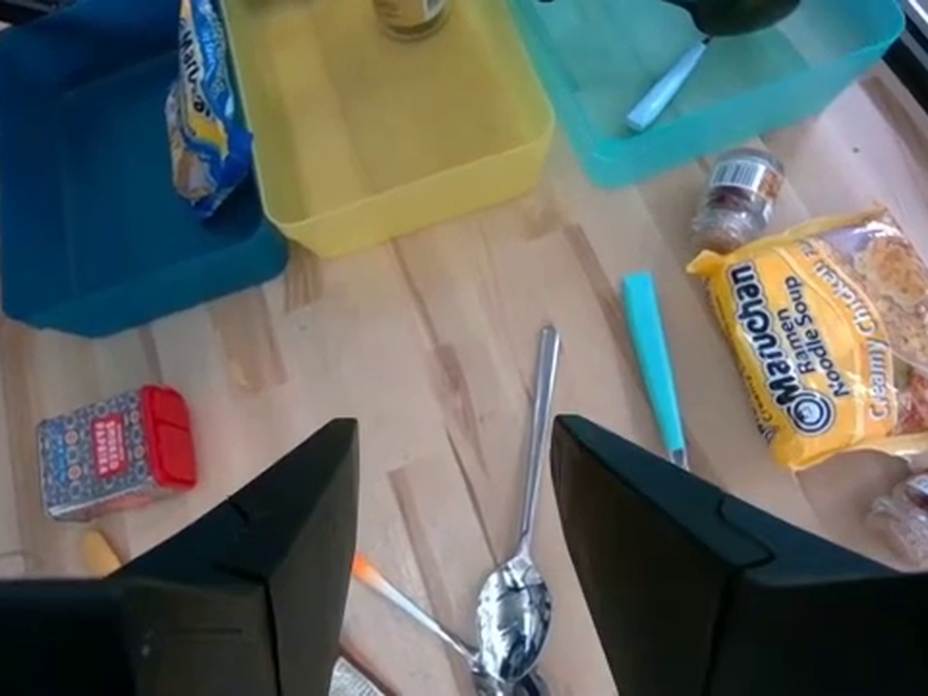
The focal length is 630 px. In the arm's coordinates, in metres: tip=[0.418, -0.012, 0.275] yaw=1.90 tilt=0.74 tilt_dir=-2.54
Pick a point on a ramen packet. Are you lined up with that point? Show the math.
Ramen packet: pixel (847, 339)
Spot straight below the gripper: (541, 533)
Error right in the image: about 0.166 m
Error up in the image: about 0.094 m
Image right, in the arm's axes = (cos(yaw), sin(yaw)) = (cos(1.90), sin(1.90)) = (-0.323, 0.946)
Image up, in the arm's axes = (-sin(yaw), cos(yaw)) = (-0.946, -0.323)
Move = error right * image right + error up * image up = 0.166 * (-0.323, 0.946) + 0.094 * (-0.946, -0.323) = (-0.143, 0.127) m
Goal = tip + move = (0.418, -0.012) + (-0.143, 0.127) = (0.275, 0.115) m
Distance to move = sqrt((-0.143)^2 + 0.127^2) = 0.191 m
Lined up (within 0.02 m)? 0.191 >= 0.02, so no
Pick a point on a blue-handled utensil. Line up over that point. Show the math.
Blue-handled utensil: pixel (664, 86)
Spot straight below the gripper: (541, 533)
Error right in the image: about 0.103 m
Error up in the image: about 0.295 m
Image right, in the arm's axes = (cos(yaw), sin(yaw)) = (cos(1.90), sin(1.90)) = (-0.323, 0.946)
Image up, in the arm's axes = (-sin(yaw), cos(yaw)) = (-0.946, -0.323)
Move = error right * image right + error up * image up = 0.103 * (-0.323, 0.946) + 0.295 * (-0.946, -0.323) = (-0.312, 0.002) m
Goal = tip + move = (0.418, -0.012) + (-0.312, 0.002) = (0.106, -0.010) m
Distance to move = sqrt((-0.312)^2 + 0.002^2) = 0.312 m
Lined up before moving (within 0.02 m)? 0.312 >= 0.02, so no
